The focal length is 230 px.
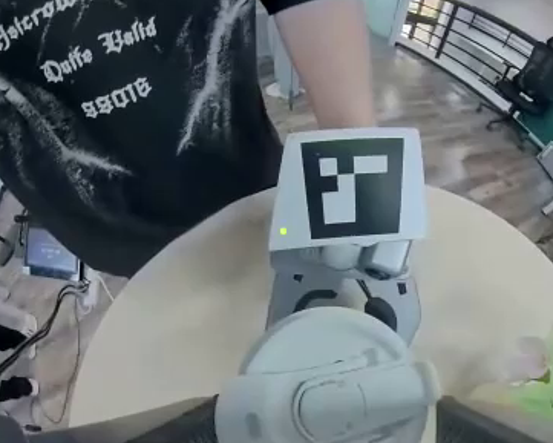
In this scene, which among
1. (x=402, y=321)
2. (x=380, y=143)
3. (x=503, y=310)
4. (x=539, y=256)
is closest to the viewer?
(x=380, y=143)

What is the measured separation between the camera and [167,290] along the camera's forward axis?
320mm

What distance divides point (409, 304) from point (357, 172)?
108 millimetres

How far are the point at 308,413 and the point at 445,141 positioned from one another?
2.28 metres

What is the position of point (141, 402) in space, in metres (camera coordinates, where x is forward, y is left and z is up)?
(0.234, 0.193, -0.219)

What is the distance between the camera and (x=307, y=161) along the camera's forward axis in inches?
4.64

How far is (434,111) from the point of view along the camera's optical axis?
1969mm

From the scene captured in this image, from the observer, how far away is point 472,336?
8.58 inches

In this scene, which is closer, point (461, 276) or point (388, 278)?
point (388, 278)

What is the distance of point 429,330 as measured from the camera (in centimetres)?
23.6

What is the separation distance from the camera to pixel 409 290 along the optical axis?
146mm

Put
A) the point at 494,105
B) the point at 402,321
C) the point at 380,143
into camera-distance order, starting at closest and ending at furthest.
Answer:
the point at 380,143
the point at 402,321
the point at 494,105

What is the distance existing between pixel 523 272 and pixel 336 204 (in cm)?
42.4

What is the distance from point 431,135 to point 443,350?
2.08 m

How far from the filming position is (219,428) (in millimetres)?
78

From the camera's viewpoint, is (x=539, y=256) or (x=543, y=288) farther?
(x=539, y=256)

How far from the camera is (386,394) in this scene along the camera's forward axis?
0.197 ft

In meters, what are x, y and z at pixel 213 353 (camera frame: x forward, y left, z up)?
(0.262, 0.086, -0.159)

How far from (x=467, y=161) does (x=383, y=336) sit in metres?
2.16

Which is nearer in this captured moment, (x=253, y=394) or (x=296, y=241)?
(x=253, y=394)

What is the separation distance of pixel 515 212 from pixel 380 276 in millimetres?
2028

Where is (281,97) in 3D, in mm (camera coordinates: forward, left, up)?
(2210, -10, 1185)

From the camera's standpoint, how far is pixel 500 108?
199.5 cm
